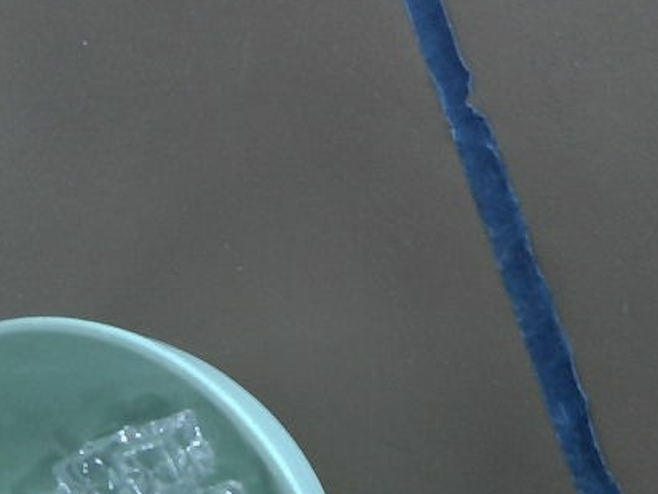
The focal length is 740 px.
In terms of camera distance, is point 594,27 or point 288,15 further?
point 288,15

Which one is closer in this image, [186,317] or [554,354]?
[554,354]

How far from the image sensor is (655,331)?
177 mm

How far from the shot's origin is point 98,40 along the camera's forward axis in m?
0.224

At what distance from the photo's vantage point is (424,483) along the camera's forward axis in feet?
0.622

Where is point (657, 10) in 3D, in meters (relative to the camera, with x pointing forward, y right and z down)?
(0.182, 0.080, -0.057)

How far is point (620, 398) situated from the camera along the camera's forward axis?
0.178 m

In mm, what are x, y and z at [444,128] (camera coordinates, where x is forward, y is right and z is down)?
(194, 30, -31)

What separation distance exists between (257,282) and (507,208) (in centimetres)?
7.0

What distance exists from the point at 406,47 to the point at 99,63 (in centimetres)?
9.3

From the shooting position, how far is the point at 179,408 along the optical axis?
19.9 cm

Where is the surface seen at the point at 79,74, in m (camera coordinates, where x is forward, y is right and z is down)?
(0.226, -0.076, -0.052)

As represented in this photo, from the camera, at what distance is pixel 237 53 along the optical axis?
8.33 inches

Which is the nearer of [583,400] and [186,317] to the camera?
[583,400]

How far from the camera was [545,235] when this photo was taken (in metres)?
0.185

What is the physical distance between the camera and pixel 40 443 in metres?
0.198

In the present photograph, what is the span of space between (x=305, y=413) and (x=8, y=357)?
0.077 meters

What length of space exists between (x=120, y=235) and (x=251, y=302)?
0.151 ft

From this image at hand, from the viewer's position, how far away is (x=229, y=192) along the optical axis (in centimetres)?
21.0

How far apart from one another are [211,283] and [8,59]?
9.9 cm

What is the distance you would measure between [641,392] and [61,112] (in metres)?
0.181
